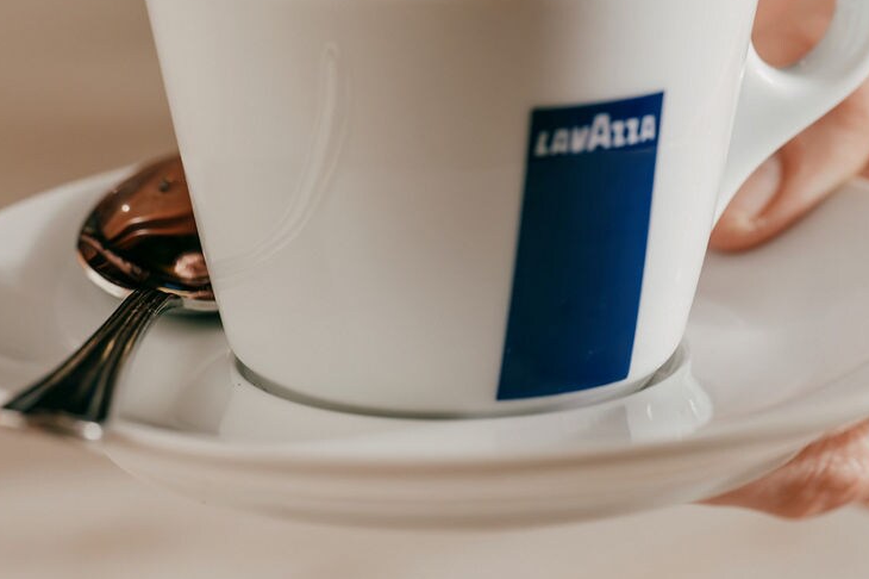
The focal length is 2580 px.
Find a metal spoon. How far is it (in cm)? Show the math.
Position in the image: (144, 281)
Edges: (54, 430), (182, 166)
Size in pixels = √((182 − 54)² + (430 − 166)²) = 293 px
Physical size ≈ 4.3 cm
Depth = focal length × physical size / size in pixels = 2580 × 4.3 / 293 = 37.9 cm
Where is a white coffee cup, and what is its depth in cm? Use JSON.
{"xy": [487, 145], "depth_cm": 33.4}
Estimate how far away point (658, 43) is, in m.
0.34
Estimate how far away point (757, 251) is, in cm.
39.8
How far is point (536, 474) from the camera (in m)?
0.30
